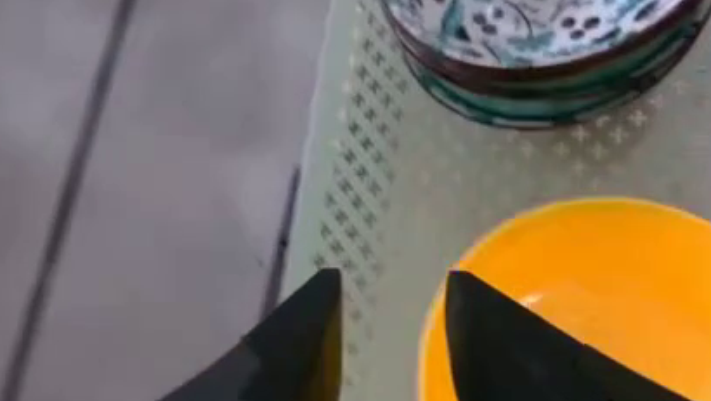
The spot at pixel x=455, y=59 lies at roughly 208 millimeters from the camera.
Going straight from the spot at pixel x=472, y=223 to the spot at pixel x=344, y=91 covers 108 millimeters.
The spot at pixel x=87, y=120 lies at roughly 1693 millimeters from the camera.
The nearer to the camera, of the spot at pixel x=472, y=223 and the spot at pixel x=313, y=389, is the spot at pixel x=313, y=389.
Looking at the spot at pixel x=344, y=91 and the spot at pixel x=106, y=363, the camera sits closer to the spot at pixel x=344, y=91.
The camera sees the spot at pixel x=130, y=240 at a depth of 1530 millimeters.
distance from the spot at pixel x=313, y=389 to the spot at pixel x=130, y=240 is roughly 1585 millimeters
